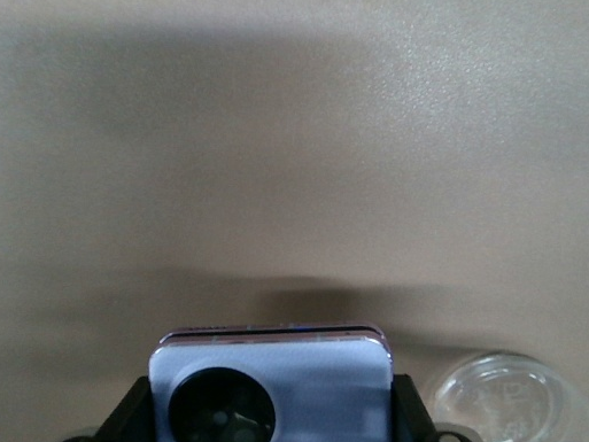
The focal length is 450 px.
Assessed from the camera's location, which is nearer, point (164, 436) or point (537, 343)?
point (164, 436)

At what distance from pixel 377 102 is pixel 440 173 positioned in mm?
35

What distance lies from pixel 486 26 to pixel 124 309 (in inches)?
6.78

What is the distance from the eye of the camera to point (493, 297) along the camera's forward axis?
178 millimetres

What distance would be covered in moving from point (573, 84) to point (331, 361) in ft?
0.414

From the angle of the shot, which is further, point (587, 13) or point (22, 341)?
point (22, 341)

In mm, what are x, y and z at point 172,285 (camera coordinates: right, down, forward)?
(-49, 26, 179)

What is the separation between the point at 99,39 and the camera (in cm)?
15.2

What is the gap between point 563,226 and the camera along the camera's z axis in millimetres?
168

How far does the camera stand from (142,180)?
0.167m

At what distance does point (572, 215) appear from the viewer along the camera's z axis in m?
0.167

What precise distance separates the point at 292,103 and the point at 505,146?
0.079m

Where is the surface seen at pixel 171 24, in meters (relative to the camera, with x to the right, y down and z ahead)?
(-0.041, -0.066, 0.150)

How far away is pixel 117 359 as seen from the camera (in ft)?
0.627

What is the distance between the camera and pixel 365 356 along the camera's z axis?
13.3 cm

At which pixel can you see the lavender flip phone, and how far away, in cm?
[271,408], 13.2 cm

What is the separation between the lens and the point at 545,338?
0.600ft
